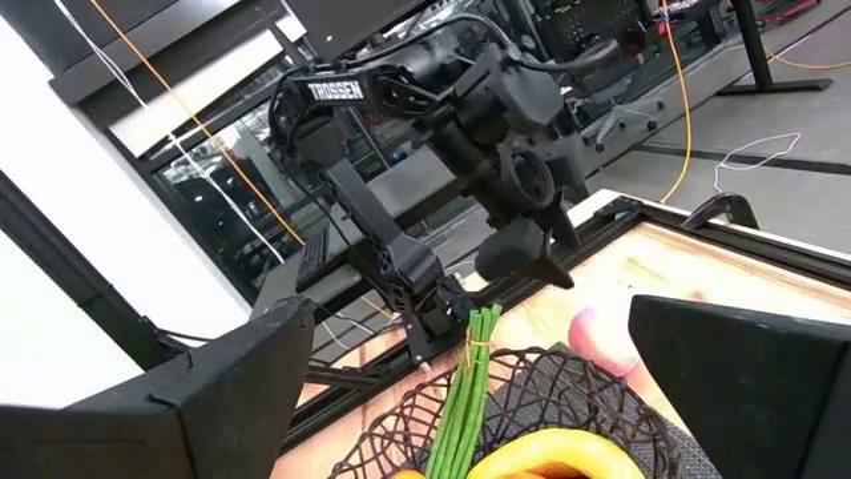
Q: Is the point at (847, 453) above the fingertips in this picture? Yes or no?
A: No.
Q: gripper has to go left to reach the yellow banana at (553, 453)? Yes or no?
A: No.
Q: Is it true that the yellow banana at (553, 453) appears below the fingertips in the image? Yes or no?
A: Yes.
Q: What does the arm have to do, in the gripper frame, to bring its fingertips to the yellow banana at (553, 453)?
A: Right by 8.7 cm, down by 22.9 cm, forward by 16.8 cm.
